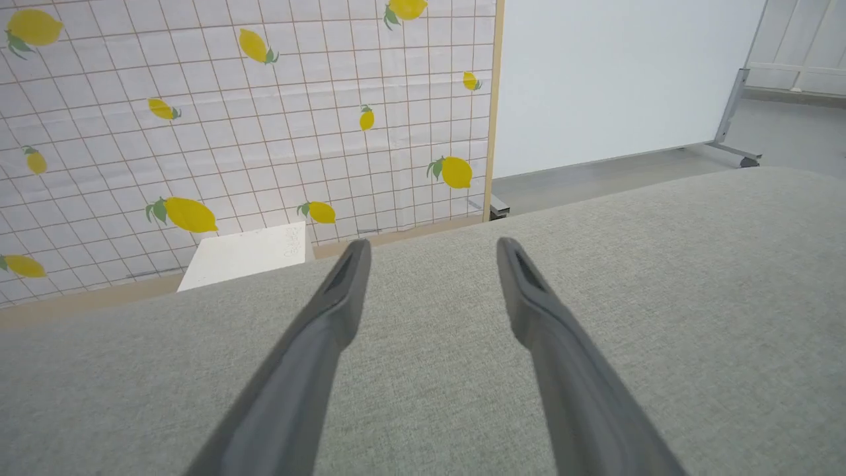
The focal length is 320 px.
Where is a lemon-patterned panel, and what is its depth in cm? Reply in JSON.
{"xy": [231, 119], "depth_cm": 59.8}
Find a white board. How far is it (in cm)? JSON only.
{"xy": [621, 73], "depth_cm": 101.4}
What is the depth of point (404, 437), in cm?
13.4
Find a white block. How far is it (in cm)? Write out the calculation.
Location: (244, 254)
Edges: (189, 265), (307, 238)
Size in pixels = sqrt((307 - 189)**2 + (265 - 238)**2) = 121 px
Real size ~ 23.0 cm
Distance = focal length * real size / size in pixels = 320 * 23.0 / 121 = 60.8 cm
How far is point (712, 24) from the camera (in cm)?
102.7
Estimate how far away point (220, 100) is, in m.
0.58
